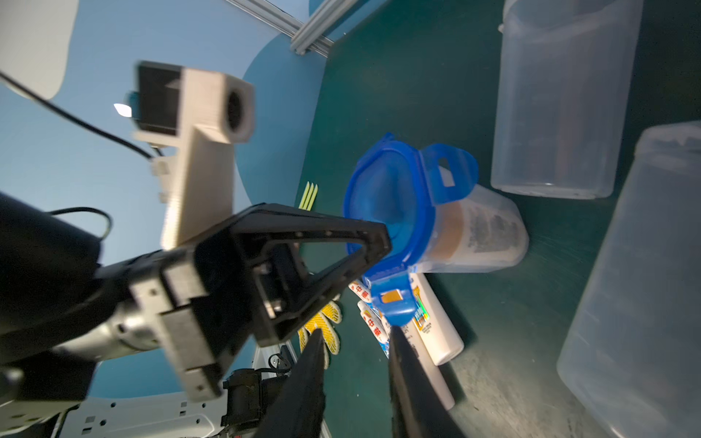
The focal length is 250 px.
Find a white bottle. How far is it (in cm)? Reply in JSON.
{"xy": [444, 344], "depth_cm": 23.8}
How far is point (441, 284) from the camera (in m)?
0.276
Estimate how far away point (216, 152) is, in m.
0.135
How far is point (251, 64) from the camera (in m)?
0.631
